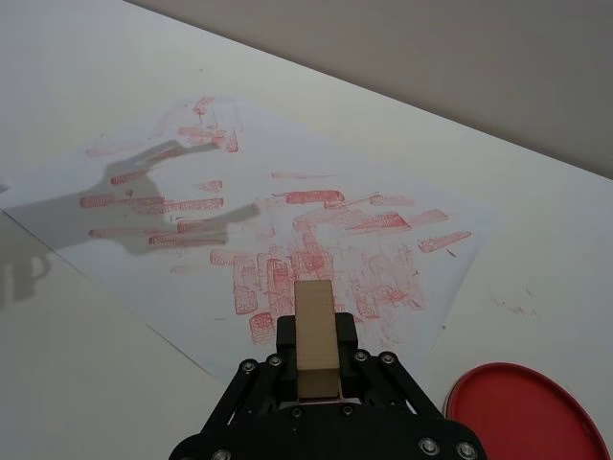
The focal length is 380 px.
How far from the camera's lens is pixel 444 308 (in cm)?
21.3

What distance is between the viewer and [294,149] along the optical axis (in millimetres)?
309

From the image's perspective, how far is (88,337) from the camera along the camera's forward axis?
18.8cm

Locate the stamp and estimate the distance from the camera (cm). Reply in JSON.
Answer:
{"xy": [315, 321], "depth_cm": 15.7}

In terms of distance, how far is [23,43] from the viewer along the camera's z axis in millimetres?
421

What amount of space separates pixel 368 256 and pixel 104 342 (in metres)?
0.153

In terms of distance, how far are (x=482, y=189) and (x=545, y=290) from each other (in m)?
0.094

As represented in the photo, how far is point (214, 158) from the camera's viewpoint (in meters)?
0.294

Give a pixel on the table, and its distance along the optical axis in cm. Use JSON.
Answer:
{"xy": [97, 335], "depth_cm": 18.9}

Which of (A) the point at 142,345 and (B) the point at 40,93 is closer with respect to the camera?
(A) the point at 142,345

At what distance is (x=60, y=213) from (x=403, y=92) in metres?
0.329

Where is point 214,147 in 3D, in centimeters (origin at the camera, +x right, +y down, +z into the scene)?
(-7.6, -6.7, 30.4)

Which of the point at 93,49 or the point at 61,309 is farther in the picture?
the point at 93,49

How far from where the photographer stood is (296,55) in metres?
0.439

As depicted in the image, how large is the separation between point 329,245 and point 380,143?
131 millimetres

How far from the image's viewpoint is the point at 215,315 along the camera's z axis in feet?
0.656

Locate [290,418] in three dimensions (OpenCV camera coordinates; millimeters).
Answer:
(-5, 54, 107)

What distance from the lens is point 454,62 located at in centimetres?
35.2

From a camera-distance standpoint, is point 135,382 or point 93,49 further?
point 93,49
